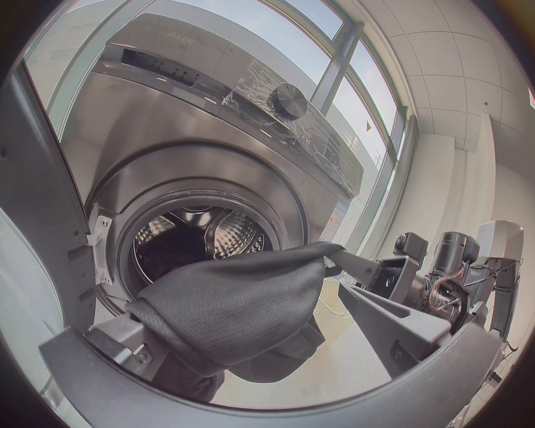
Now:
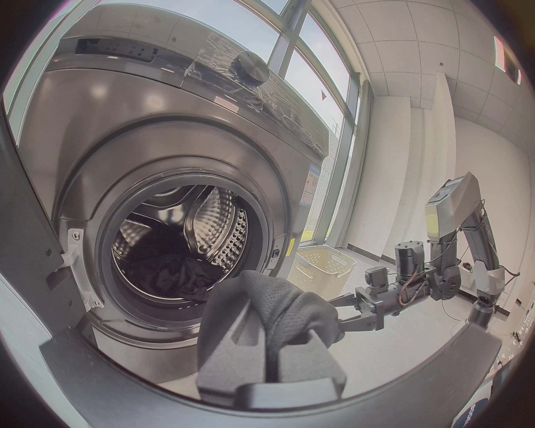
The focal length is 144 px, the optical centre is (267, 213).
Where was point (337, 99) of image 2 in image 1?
[382, 131]
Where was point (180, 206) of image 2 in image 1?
[207, 213]
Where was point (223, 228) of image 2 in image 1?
[243, 241]
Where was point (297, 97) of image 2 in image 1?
[334, 133]
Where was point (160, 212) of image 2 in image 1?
[187, 214]
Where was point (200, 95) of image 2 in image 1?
[235, 125]
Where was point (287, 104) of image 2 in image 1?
[322, 141]
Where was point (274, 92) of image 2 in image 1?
[309, 127]
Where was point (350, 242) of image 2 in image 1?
hidden
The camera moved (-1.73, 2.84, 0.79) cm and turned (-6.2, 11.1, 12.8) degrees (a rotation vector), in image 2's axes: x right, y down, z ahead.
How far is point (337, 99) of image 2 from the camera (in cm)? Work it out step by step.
Same point in image 1: (382, 131)
Lens distortion: too large to triangulate
Estimated depth: about 144.6 cm
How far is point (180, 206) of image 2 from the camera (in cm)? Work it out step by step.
Same point in image 1: (207, 213)
Lens distortion: too large to triangulate
Estimated depth: about 42.8 cm
